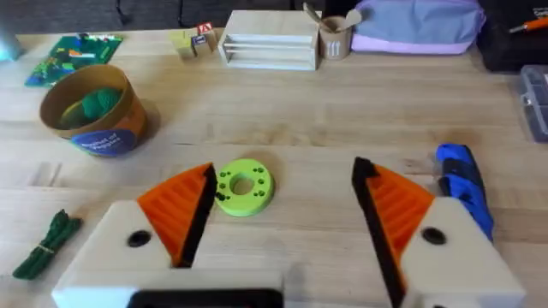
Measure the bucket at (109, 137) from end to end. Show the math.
Physical size ≈ 15.6 cm
Edge pixels: (71, 75), (115, 156)
Apparent size = √((115 - 71)² + (156 - 75)²) = 92 px
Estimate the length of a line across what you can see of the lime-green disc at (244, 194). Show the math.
Physical size ≈ 8.9 cm
Edge pixels: (244, 158), (244, 216)
Apparent size = 216 - 158 = 58 px
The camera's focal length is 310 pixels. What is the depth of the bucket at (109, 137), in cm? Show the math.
Distance = focal length × physical size / apparent size = 310 × 15.6 / 92 = 52.6 cm
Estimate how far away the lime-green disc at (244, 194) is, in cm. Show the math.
Distance = focal length × physical size / apparent size = 310 × 8.9 / 58 = 47.6 cm
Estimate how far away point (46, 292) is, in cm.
42.6
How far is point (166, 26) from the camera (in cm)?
220.1
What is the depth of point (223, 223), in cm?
45.1
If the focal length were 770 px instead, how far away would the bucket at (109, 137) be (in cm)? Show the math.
Distance = focal length × physical size / apparent size = 770 × 15.6 / 92 = 130.6 cm
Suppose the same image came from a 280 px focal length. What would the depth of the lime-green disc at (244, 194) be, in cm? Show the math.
Distance = focal length × physical size / apparent size = 280 × 8.9 / 58 = 43.0 cm
